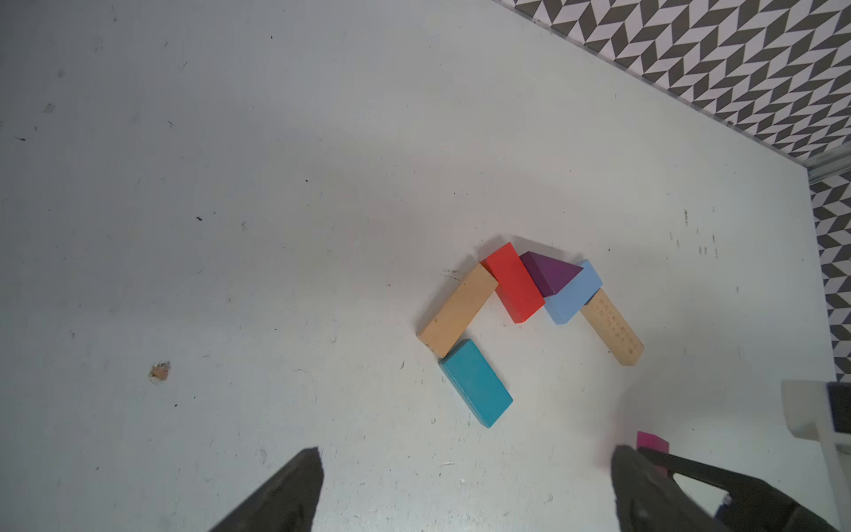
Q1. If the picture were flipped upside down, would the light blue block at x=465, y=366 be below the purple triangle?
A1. no

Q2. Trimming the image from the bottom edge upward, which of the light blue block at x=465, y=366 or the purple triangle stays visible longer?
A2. the purple triangle

